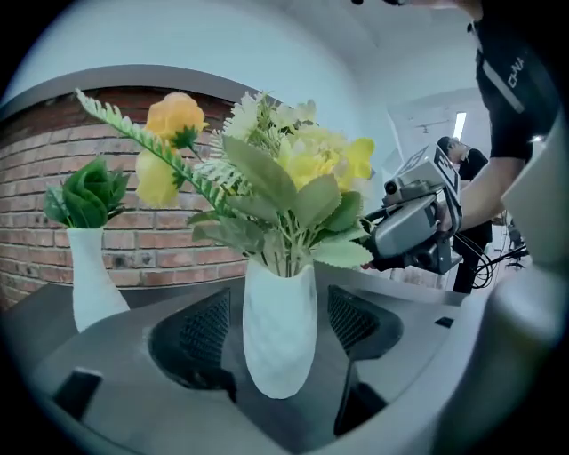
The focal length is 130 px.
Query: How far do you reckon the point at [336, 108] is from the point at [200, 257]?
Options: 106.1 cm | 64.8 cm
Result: 106.1 cm
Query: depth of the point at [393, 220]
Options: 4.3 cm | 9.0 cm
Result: 9.0 cm
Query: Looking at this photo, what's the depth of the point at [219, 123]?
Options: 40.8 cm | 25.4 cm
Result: 40.8 cm
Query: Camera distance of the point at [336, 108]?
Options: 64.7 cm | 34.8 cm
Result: 64.7 cm
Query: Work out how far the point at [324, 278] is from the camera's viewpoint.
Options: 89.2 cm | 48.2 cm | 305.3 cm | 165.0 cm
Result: 48.2 cm
